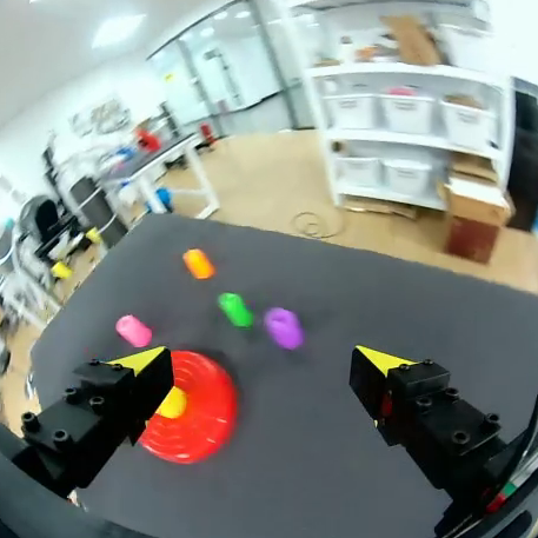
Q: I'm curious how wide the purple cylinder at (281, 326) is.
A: roughly 4.4 cm
